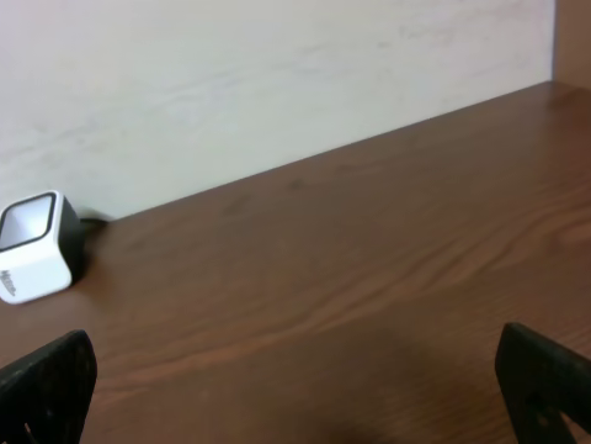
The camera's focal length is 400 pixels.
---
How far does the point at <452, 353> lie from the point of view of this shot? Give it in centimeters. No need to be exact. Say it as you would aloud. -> Twenty-seven centimetres
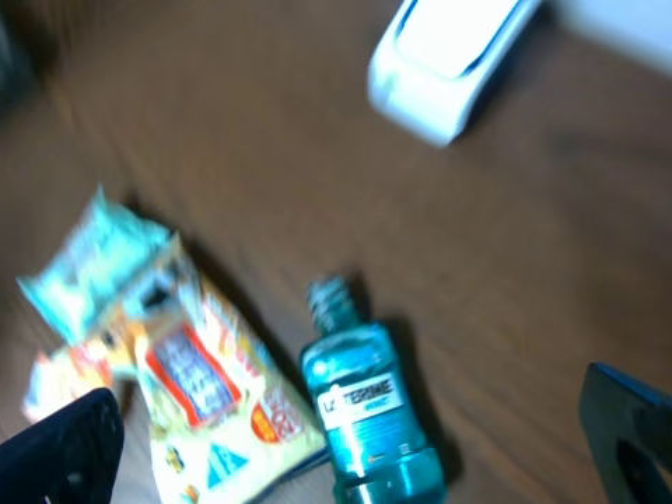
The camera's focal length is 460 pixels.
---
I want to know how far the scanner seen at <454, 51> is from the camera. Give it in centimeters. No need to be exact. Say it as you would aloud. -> Thirty-four centimetres
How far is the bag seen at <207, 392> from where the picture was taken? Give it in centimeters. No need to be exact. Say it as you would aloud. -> Thirty-five centimetres
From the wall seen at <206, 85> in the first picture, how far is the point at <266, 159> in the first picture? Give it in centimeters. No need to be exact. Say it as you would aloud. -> Fourteen centimetres
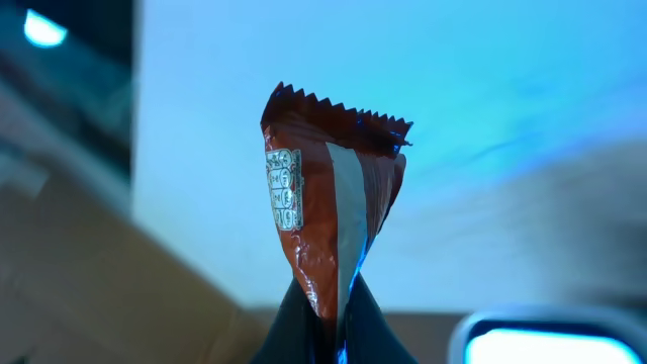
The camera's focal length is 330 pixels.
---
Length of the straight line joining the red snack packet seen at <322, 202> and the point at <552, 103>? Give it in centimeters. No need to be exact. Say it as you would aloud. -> Eleven centimetres
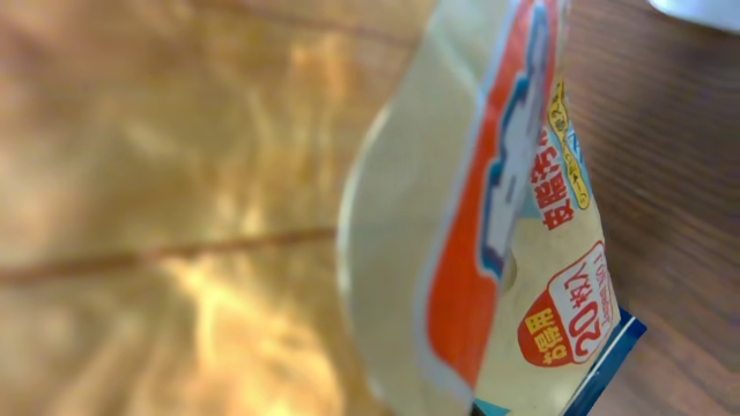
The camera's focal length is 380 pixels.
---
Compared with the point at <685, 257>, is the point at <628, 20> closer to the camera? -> No
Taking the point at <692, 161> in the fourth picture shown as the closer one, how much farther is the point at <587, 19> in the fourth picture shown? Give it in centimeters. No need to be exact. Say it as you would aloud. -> Four centimetres
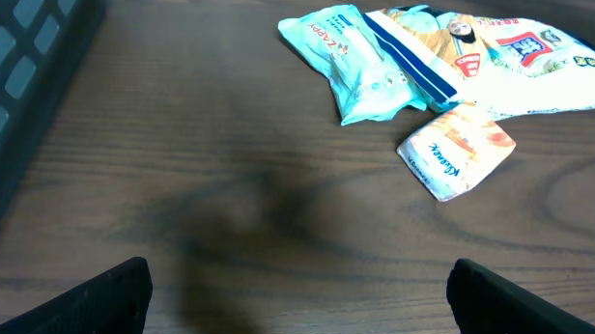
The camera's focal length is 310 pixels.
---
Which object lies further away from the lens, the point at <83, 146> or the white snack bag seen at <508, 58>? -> The white snack bag seen at <508, 58>
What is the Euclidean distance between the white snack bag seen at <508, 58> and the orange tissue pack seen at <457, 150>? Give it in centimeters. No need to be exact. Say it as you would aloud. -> Ten centimetres
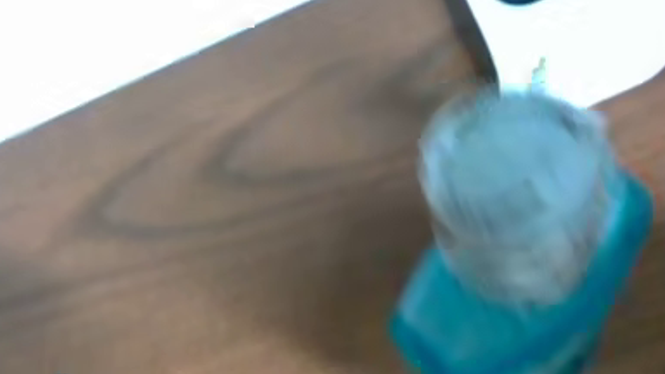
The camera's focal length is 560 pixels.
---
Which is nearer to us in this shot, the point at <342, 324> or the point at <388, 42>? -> The point at <342, 324>
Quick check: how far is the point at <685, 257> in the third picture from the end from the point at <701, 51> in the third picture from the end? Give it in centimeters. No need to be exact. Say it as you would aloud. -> Twelve centimetres
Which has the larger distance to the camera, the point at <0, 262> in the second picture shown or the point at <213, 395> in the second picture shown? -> The point at <0, 262> in the second picture shown
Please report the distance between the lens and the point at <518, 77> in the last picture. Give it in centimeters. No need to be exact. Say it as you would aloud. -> Twenty-six centimetres
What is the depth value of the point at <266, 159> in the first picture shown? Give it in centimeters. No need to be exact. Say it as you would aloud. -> Sixty centimetres
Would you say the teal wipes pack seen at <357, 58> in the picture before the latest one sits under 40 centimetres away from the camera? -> Yes
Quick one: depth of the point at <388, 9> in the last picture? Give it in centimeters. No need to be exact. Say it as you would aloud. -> Thirty-six centimetres
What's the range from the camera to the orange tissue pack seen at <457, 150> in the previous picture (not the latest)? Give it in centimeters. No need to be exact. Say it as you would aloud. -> Twenty-four centimetres
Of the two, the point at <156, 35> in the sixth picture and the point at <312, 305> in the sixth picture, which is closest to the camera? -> The point at <312, 305> in the sixth picture
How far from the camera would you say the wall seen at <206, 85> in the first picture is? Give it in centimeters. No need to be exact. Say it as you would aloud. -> Fifty-three centimetres
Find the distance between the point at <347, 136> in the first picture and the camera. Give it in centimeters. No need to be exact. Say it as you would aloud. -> Sixty-one centimetres
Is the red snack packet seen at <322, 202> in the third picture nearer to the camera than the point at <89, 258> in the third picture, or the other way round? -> The red snack packet seen at <322, 202> in the third picture
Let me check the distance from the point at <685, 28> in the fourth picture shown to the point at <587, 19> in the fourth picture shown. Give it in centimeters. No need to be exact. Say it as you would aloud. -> Five centimetres
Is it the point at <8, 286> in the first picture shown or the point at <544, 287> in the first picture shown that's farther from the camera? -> The point at <8, 286> in the first picture shown
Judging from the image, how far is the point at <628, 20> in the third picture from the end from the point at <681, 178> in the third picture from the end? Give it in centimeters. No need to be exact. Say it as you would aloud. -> Eleven centimetres
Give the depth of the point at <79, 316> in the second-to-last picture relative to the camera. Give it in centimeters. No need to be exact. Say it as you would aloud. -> Seven centimetres
